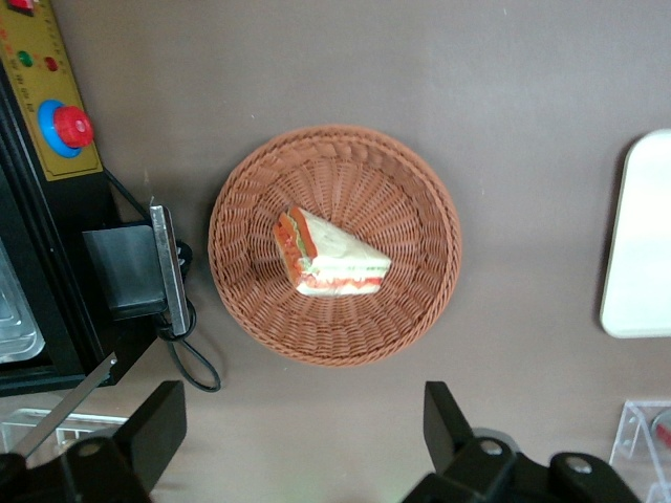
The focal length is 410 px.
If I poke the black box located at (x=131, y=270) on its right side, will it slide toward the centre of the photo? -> no
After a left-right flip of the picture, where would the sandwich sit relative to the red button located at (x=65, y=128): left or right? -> left
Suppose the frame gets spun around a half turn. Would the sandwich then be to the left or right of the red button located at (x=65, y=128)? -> left
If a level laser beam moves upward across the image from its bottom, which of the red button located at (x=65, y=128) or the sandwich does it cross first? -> the sandwich
